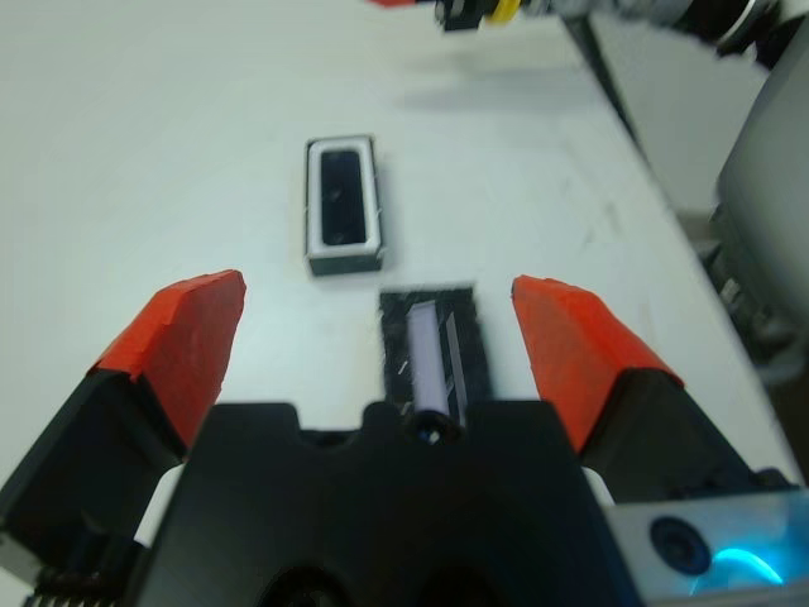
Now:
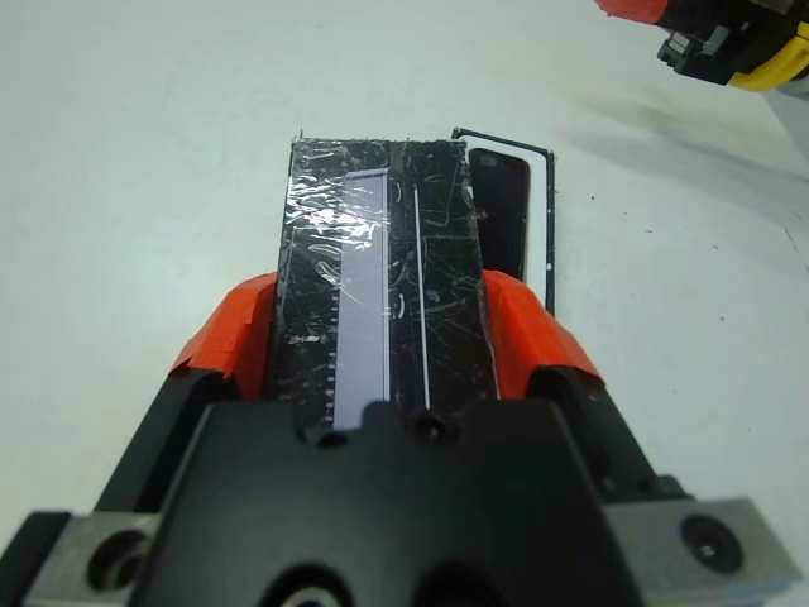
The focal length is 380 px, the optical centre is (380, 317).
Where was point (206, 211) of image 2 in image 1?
[173, 255]
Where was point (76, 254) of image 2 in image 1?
[110, 309]
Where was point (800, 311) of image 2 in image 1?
[561, 176]
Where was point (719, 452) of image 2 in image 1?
[502, 280]
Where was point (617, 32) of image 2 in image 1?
out of view
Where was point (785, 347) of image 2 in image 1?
[547, 204]
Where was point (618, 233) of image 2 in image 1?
[435, 169]
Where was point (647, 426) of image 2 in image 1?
[460, 281]
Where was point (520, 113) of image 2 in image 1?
[355, 99]
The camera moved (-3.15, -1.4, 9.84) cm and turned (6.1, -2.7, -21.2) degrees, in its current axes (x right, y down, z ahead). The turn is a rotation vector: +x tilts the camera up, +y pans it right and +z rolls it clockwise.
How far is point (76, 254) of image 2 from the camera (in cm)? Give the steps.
Match in image 1: (110, 309)
Lens distortion: small
Corrected for the turn = (110, 309) rotated by (-6.1, 2.7, 21.2) degrees = (151, 258)
Parallax in x = 151 - 76 = 75 px
Pixels from centre = 151 - 380 = -229 px
Depth = (focal length · move right - pixels from centre · move ahead) / parallax = (380 · (-3.15) - (-229) · 9.84) / 75 = (-1197 - (-2253.36)) / 75 = 1056.36 / 75 = 14.1 cm
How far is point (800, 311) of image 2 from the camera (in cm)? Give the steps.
Match in image 1: (561, 176)
Lens distortion: too large to triangulate
Depth ≈ 16.8 cm
